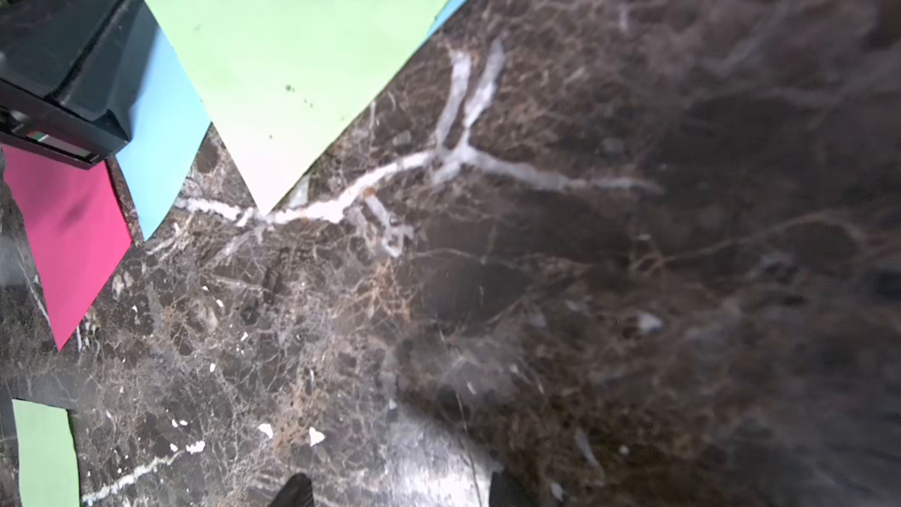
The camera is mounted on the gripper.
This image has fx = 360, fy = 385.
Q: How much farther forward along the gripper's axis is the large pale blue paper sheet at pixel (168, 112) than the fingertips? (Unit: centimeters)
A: About 11.9 cm along the axis.
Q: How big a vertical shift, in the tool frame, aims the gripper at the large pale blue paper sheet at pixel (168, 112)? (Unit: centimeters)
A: 7.7 cm up.
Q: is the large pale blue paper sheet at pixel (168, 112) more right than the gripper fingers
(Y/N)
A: N
